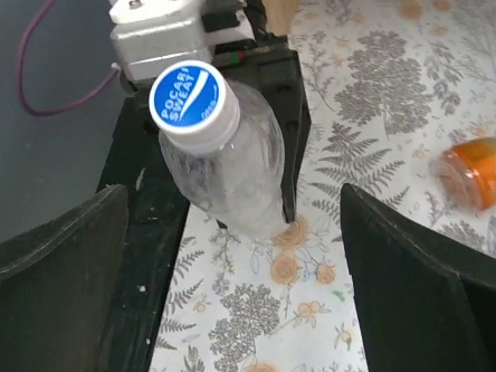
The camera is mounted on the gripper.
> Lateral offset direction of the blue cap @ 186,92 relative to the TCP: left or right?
left
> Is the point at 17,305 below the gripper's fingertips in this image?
yes
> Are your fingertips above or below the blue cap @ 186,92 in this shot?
below
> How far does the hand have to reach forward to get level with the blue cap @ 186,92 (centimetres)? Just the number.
3.1
